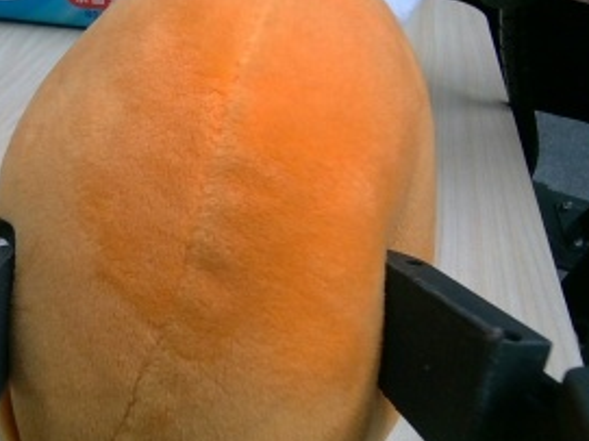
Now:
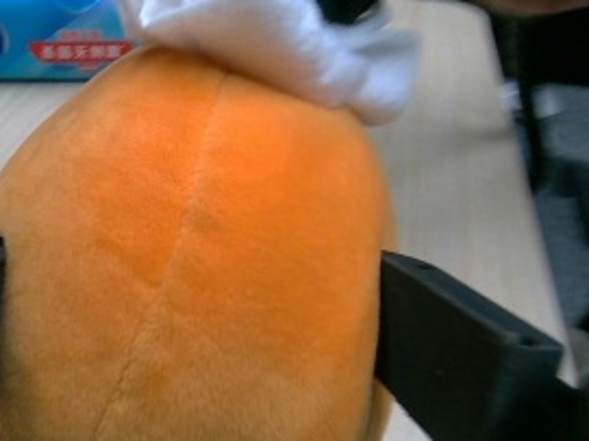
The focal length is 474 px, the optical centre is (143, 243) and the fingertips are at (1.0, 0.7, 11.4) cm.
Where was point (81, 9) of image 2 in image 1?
out of view
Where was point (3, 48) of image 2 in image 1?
out of view
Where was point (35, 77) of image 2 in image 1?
[65, 21]
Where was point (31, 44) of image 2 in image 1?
out of view
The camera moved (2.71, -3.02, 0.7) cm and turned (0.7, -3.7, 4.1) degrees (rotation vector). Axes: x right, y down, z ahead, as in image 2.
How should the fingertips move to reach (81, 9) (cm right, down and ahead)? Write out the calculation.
Match in image 1: out of view, so can't triangulate
Estimated depth ≈ 26.5 cm
Right of the camera = (x - centre x) * depth / focal length = (81 - 143) * 26.5 / 474 = -3.5 cm
Down from the camera = (y - centre y) * depth / focal length = (9 - 243) * 26.5 / 474 = -13.1 cm
From the fingertips = (right, down, depth) - fingertips = (-3.5, -13.1, 26.5) - (1.0, 0.7, 11.4) = (-4.5, -13.8, 15.1) cm
Between the fingers? no
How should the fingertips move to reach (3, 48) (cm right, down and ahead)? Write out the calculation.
Match in image 1: out of view, so can't triangulate
Estimated depth ≈ 28.1 cm
Right of the camera ≈ -8.4 cm
Down from the camera ≈ -11.7 cm
From the fingertips = (right, down, depth) - fingertips = (-8.4, -11.7, 28.1) - (1.0, 0.7, 11.4) = (-9.4, -12.4, 16.7) cm
Between the fingers? no
